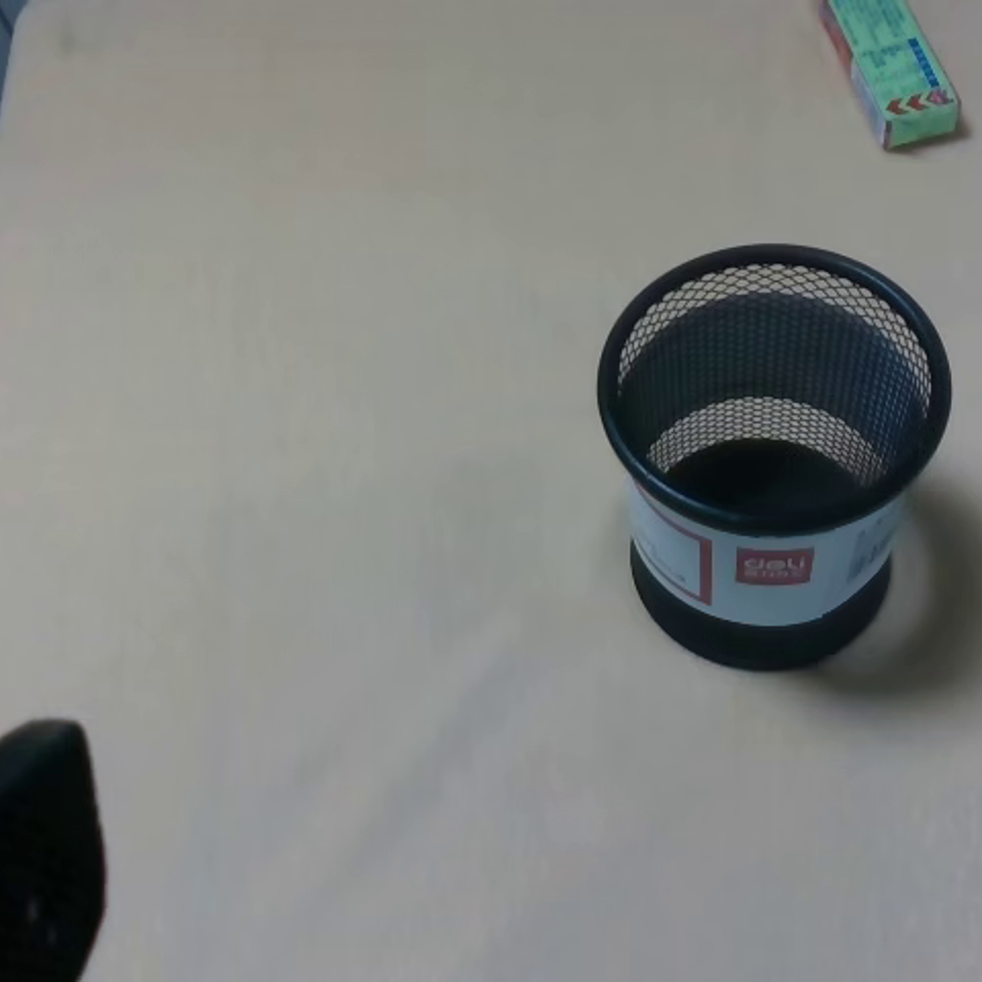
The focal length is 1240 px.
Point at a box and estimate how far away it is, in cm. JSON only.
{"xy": [909, 101], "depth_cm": 48.2}
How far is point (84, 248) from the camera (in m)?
0.509
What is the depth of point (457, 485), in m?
0.428
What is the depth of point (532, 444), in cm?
43.4
